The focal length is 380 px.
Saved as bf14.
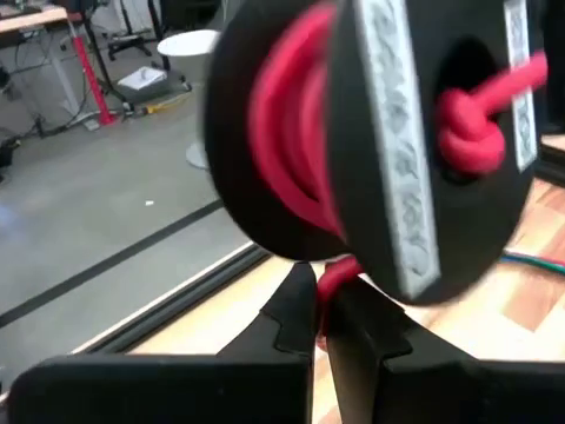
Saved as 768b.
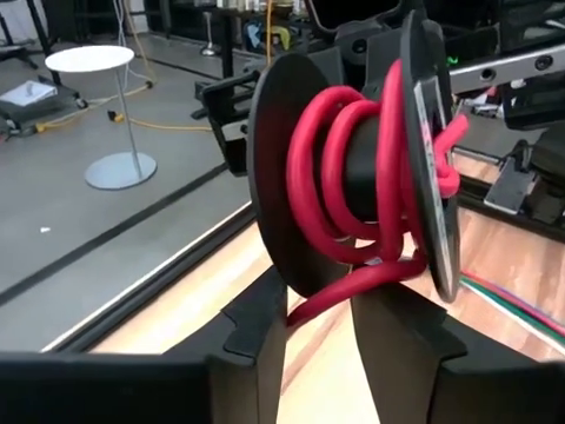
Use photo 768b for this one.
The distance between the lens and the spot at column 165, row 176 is 2.3 m.
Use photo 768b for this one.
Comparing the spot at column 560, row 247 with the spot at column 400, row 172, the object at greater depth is the spot at column 560, row 247.
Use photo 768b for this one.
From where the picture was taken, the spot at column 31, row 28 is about 3.8 m away.
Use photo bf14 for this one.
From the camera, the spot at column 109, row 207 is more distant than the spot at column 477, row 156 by 1.9 m.
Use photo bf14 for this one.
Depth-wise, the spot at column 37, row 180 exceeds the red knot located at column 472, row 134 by 2.2 m.
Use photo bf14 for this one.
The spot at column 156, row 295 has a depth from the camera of 1.5 m.
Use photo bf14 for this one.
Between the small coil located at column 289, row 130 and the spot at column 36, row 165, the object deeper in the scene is the spot at column 36, row 165.
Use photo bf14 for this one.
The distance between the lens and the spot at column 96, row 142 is 2.6 m.
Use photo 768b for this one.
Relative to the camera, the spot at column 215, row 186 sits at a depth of 2.2 m.
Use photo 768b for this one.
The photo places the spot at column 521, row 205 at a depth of 0.6 m.
